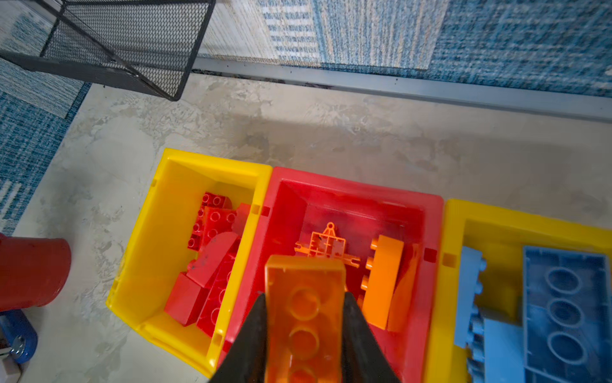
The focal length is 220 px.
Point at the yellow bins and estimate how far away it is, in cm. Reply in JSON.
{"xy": [186, 166], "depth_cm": 22.0}
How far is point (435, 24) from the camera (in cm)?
20.5
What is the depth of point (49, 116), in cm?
43.7
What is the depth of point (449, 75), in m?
0.24
